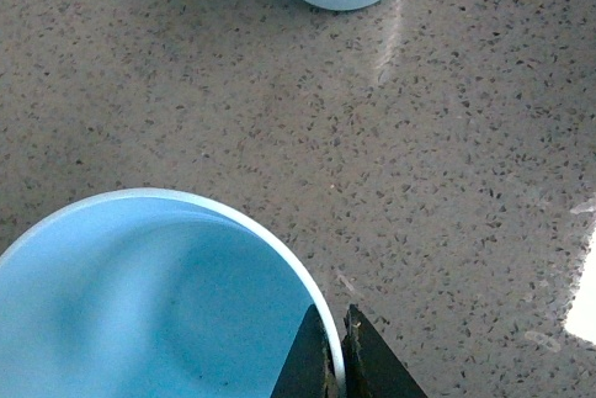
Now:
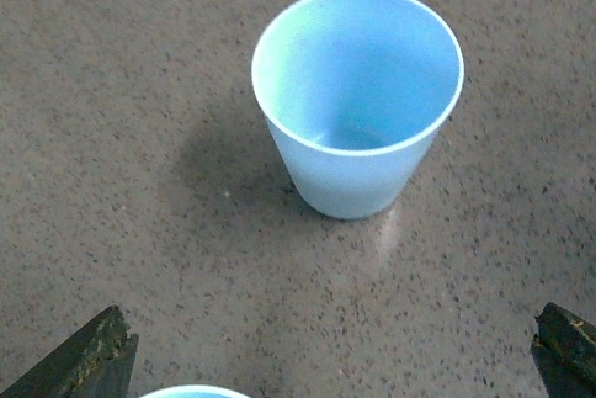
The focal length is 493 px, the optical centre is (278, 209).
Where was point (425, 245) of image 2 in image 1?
[434, 42]
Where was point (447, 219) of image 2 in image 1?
[463, 9]
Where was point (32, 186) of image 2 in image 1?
out of view
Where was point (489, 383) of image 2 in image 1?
[496, 195]
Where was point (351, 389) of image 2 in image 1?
[344, 205]
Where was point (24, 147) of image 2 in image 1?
out of view
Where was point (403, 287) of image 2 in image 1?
[405, 92]
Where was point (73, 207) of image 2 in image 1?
[11, 10]
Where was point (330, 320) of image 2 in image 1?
[321, 132]
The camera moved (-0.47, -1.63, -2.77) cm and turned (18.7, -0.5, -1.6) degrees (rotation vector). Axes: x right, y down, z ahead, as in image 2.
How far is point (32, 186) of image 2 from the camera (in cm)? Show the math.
Match in image 1: out of view, so can't triangulate
Depth by eye ≈ 26.6 cm
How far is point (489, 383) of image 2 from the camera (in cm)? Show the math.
Match in image 1: (496, 195)
Lens distortion: small
With the camera's turn undone = (496, 195) rotated by (-18.7, 0.5, 1.6) degrees = (510, 367)
Disparity in x = 510 - 489 = 21 px
Pixels from centre = 510 - 278 = 232 px
Depth = (focal length · move right - pixels from centre · move ahead) / disparity = (493 · (-0.47) - 232 · (-2.77)) / 21 = (-231.71 - (-642.64)) / 21 = 410.93 / 21 = 19.6 cm
